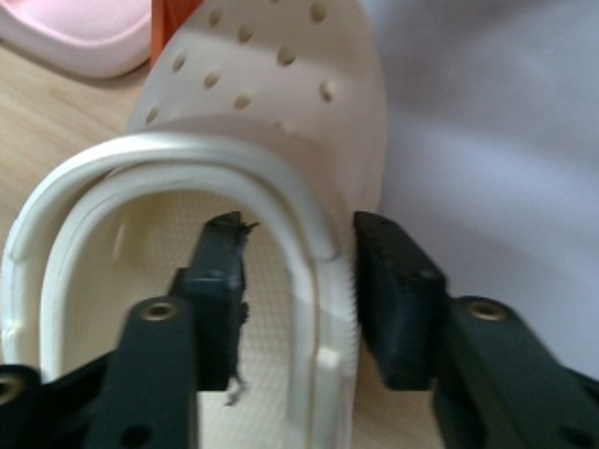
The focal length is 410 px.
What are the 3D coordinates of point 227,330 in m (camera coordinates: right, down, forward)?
(-0.013, 0.020, 0.074)

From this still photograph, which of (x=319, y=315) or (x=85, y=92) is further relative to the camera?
(x=85, y=92)

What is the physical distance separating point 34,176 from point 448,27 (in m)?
0.254

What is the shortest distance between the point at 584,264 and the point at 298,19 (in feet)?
0.463

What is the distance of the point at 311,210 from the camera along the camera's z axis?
8.0cm

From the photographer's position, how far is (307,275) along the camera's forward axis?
8.1 cm

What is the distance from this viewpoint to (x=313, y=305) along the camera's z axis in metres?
0.082

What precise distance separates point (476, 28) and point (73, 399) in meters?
0.254

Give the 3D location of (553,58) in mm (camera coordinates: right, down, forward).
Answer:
(127, -84, 215)

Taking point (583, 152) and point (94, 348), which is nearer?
point (94, 348)

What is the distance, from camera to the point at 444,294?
0.075 metres

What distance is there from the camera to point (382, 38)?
0.235m

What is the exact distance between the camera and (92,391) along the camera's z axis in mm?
62

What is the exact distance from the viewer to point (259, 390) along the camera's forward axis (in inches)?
6.18

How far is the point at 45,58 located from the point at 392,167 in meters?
0.244

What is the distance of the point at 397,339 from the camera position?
7.7 centimetres

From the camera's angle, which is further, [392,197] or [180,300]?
[392,197]

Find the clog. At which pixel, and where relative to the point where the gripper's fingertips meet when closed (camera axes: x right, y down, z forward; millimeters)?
[272,85], offset (-8, -50, 13)
